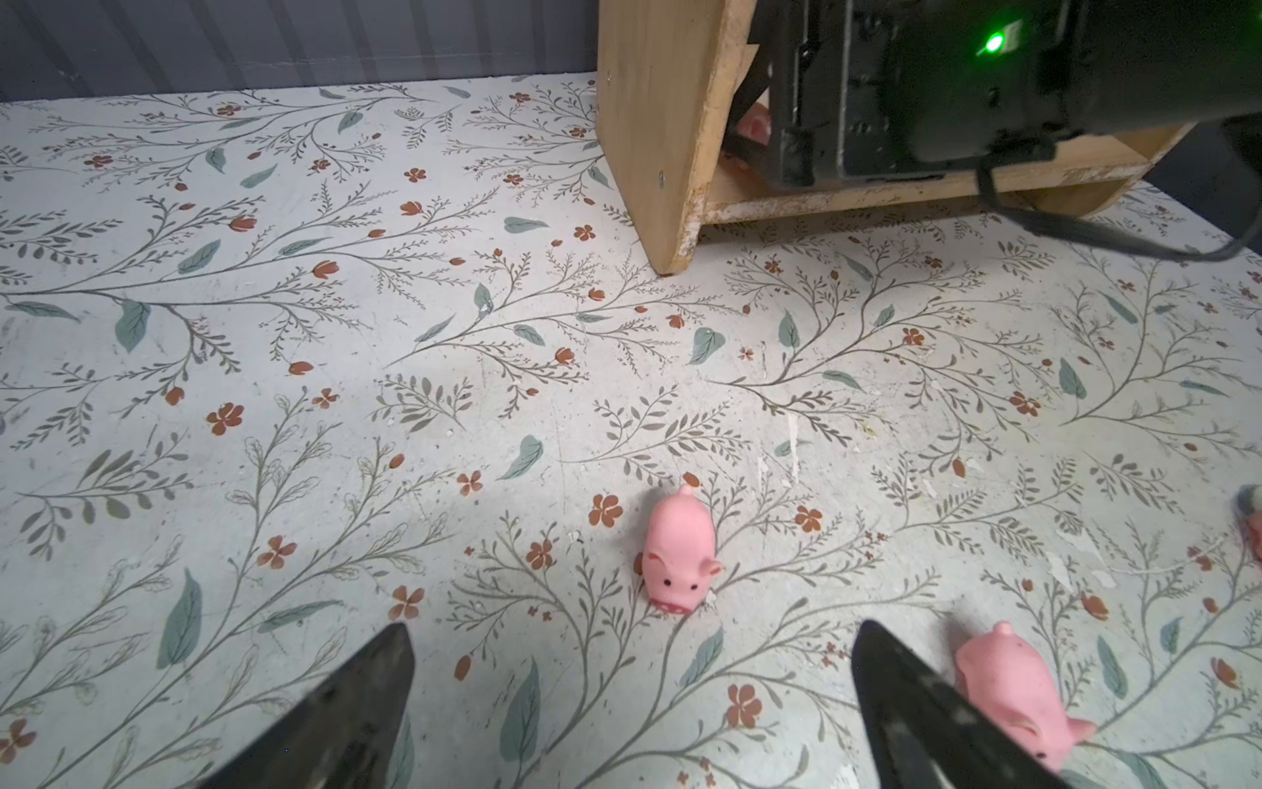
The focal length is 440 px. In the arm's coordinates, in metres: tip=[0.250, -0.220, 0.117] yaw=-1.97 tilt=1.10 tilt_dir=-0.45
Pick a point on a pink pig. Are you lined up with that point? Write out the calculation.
Pink pig: at (681, 565)
Going straight down, the gripper lands at: (604, 694)
Error right in the picture ≈ 0.030 m
Error up in the picture ≈ 0.041 m
Picture right, in the arm's axes = (cos(yaw), sin(yaw)) = (cos(-1.97), sin(-1.97)) = (-0.389, -0.921)
Picture up, in the arm's axes = (-sin(yaw), cos(yaw)) = (0.921, -0.389)
Move = error right × picture right + error up × picture up = 0.030 × (-0.389, -0.921) + 0.041 × (0.921, -0.389) = (0.026, -0.044) m
Target = tip + move = (0.250, -0.220) + (0.026, -0.044) = (0.276, -0.264) m
Length of the move = √(0.026² + (-0.044)²) = 0.051 m
Lined up (within 0.02 m)? 0.051 ≥ 0.02, so no
